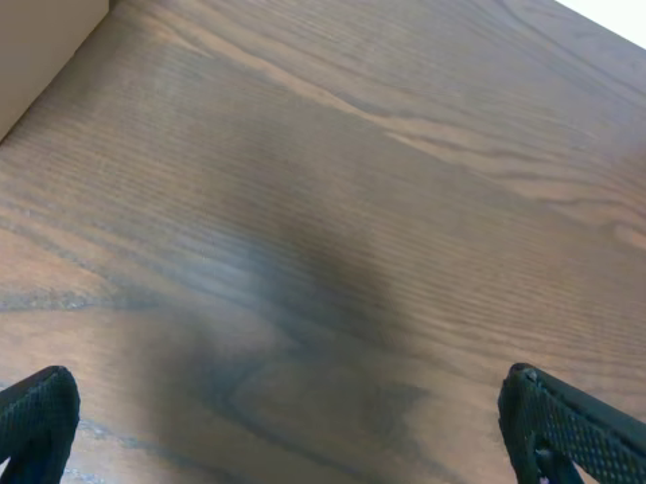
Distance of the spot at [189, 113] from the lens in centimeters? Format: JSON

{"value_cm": 27.6}

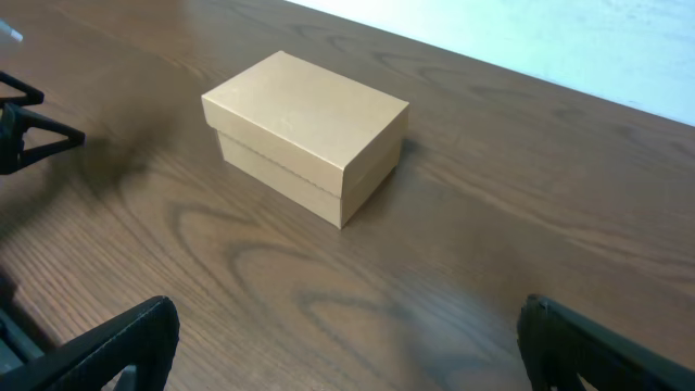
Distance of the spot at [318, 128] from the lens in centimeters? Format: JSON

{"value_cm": 36.4}

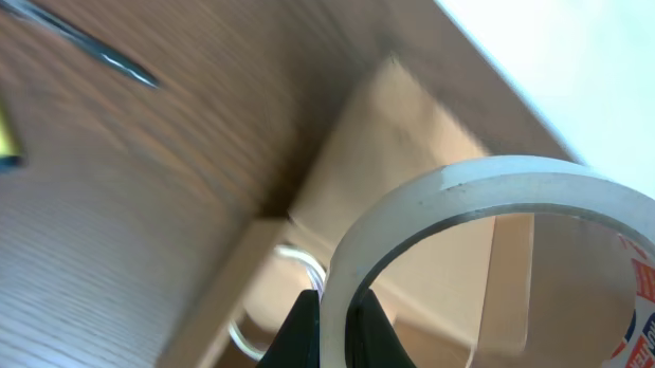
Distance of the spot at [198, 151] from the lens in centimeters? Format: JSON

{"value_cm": 28.7}

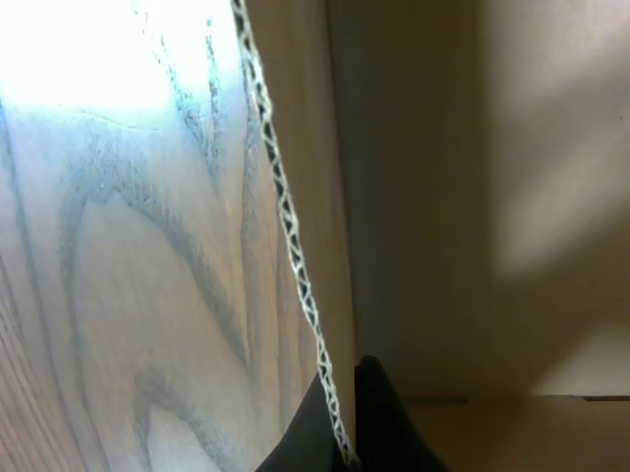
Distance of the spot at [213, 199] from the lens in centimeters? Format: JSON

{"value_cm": 15.2}

